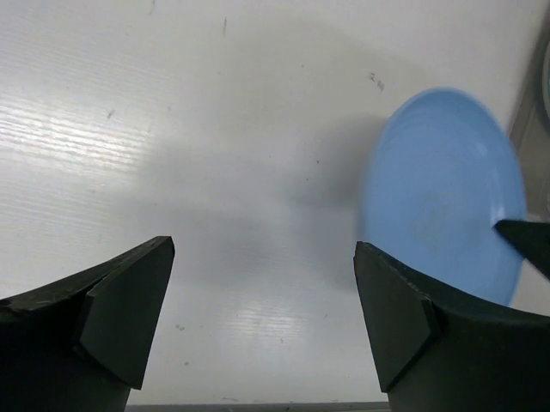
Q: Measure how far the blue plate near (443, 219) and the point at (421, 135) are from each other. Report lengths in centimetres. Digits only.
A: 7.3
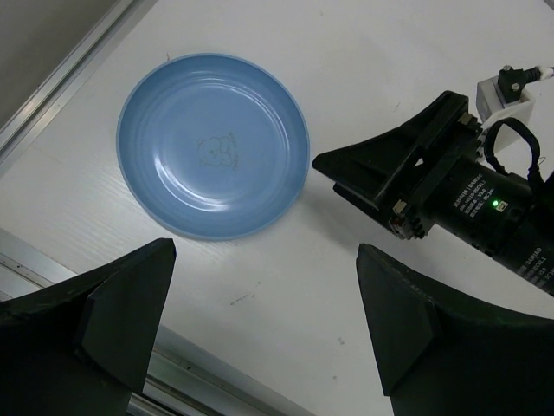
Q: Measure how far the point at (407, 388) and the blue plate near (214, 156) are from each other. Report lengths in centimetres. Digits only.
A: 31.5
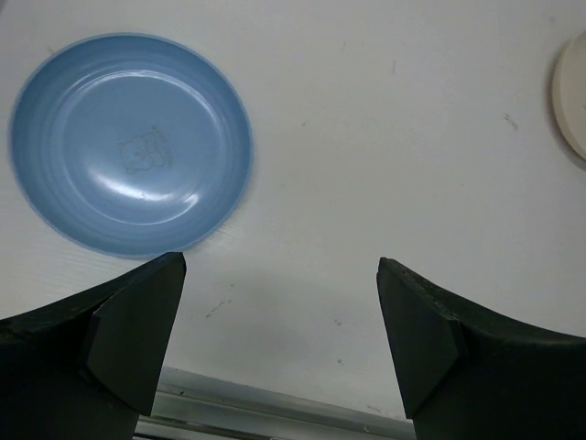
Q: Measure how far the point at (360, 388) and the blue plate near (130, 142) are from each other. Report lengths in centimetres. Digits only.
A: 33.6
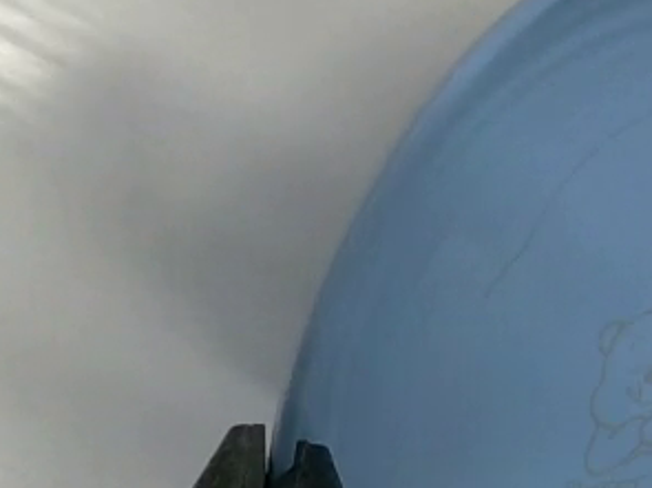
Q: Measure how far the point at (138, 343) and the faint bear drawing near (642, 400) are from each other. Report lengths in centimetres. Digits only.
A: 12.9
